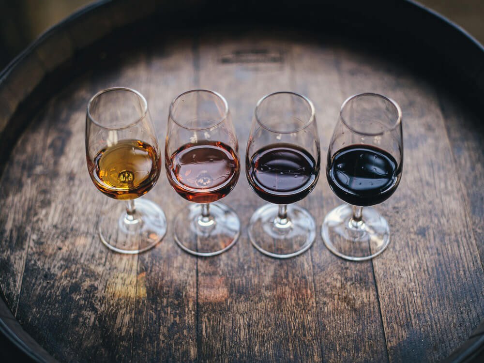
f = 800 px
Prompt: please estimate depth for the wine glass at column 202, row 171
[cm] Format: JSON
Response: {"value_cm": 69.3}

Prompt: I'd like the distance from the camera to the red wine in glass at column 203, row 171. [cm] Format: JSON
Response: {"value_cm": 69.3}

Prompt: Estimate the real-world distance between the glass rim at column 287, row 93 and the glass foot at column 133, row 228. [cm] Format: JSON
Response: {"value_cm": 19.1}

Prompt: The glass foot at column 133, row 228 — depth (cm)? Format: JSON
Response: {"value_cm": 73.9}

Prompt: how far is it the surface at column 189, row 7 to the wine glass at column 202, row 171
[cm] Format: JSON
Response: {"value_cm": 24.2}

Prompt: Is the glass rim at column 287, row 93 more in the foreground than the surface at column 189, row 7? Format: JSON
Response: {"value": true}

